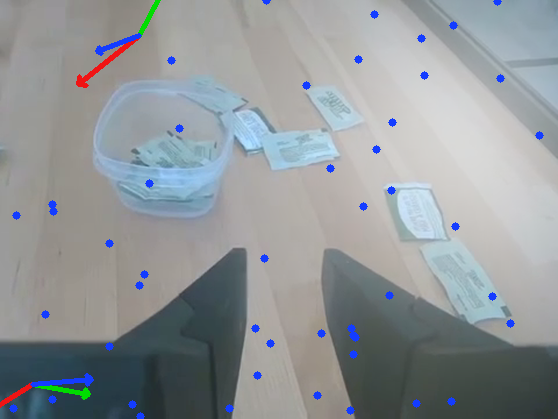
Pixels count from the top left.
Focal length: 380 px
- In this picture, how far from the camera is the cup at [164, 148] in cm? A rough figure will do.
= 25
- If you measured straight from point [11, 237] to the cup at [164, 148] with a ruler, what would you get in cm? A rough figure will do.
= 11
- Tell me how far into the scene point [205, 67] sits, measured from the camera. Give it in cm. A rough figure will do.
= 37
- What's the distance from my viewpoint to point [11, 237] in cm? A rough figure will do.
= 23
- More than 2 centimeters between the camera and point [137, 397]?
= Yes
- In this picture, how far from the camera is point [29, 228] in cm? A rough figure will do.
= 23
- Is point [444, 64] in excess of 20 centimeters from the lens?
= Yes
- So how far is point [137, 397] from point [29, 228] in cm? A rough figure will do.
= 25
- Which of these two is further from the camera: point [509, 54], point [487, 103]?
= point [509, 54]
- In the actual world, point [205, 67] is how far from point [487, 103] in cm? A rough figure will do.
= 29
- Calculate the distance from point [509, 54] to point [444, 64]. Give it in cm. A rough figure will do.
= 229
